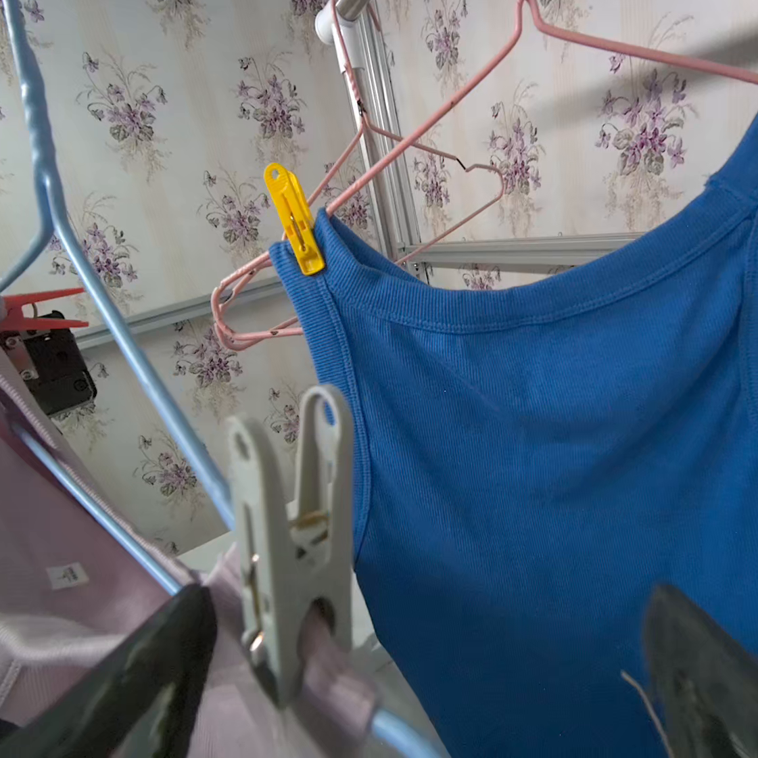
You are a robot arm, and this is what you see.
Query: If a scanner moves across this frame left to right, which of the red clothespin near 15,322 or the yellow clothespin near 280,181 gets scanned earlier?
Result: The red clothespin
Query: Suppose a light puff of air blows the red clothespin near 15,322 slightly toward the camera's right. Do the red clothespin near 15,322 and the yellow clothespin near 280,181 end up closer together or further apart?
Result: Closer together
